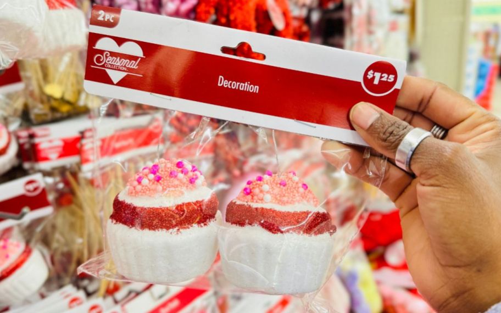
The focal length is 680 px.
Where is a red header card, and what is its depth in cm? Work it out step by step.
Pixel: (233, 78)
Endpoints: (88, 50), (396, 98)
Size in pixels = √((396 - 88)² + (98 - 50)²) = 312 px
Real size ≈ 15.8 cm
Distance = focal length · real size / size in pixels = 680 · 15.8 / 312 = 34.4 cm
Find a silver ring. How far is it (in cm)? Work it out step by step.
Pixel: (410, 147)
Endpoints: (399, 167), (421, 128)
Size in pixels = √((421 - 399)² + (167 - 128)²) = 45 px
Real size ≈ 2.3 cm
Distance = focal length · real size / size in pixels = 680 · 2.3 / 45 = 34.8 cm
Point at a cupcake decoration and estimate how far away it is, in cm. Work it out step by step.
Pixel: (163, 224)
Endpoints: (147, 281), (182, 160)
Size in pixels = √((182 - 147)² + (281 - 160)²) = 126 px
Real size ≈ 6.4 cm
Distance = focal length · real size / size in pixels = 680 · 6.4 / 126 = 34.5 cm
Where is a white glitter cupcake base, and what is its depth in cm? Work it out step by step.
Pixel: (274, 259)
Endpoints: (220, 252), (329, 266)
Size in pixels = √((329 - 220)² + (266 - 252)²) = 110 px
Real size ≈ 5.6 cm
Distance = focal length · real size / size in pixels = 680 · 5.6 / 110 = 34.6 cm
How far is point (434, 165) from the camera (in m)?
0.349
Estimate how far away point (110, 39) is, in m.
0.340
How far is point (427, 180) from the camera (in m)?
0.356
